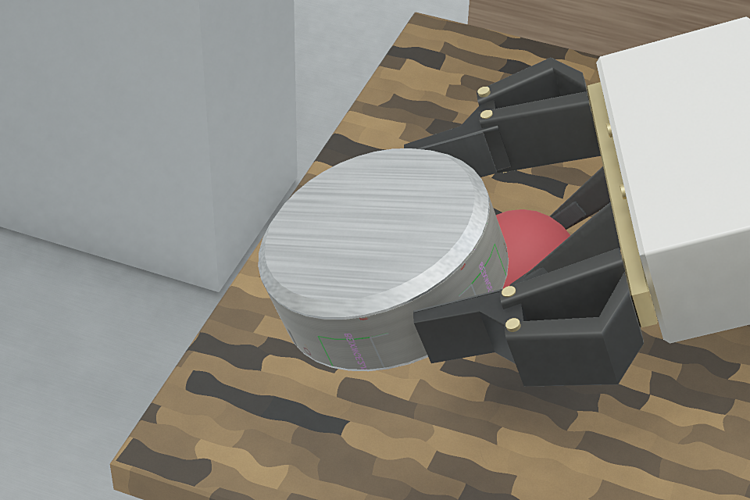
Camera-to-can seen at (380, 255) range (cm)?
52.5
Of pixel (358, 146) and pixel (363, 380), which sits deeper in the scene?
pixel (358, 146)
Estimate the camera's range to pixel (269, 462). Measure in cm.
95.6
